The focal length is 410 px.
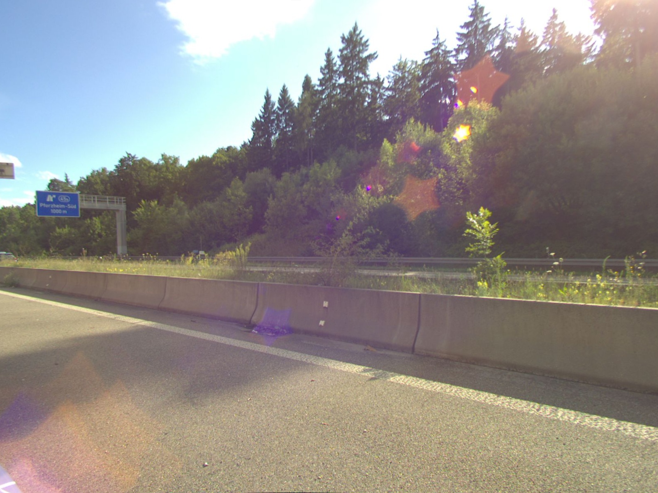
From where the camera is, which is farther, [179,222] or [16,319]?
[179,222]

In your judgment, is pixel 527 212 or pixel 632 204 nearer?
pixel 632 204

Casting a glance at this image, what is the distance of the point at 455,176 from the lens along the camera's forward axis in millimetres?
32734

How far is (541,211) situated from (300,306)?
20468mm

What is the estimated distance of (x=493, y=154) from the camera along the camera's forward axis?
84.1 ft

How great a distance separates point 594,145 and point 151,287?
2153 centimetres

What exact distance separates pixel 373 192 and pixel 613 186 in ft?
49.3

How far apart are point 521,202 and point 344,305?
785 inches

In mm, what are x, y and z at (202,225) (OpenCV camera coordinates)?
(-14884, -2385, 47374)

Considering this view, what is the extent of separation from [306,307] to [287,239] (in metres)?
32.6

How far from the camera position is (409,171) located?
2957 cm

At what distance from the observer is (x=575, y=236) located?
25.0 m

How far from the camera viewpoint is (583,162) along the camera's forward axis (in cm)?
2152

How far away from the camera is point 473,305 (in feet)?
18.5

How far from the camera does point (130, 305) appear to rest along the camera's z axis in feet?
36.2

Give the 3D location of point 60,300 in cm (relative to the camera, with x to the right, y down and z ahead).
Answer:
(-853, 168, 1245)

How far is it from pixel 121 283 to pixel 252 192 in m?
43.4

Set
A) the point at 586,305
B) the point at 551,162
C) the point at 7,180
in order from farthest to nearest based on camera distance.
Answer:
the point at 7,180 > the point at 551,162 > the point at 586,305

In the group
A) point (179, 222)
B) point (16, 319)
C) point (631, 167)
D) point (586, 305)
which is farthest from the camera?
point (179, 222)

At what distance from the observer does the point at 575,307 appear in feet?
16.2

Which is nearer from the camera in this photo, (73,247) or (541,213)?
(541,213)

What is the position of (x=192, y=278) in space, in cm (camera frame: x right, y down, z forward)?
(-347, 79, 1017)

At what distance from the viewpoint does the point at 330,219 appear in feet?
104
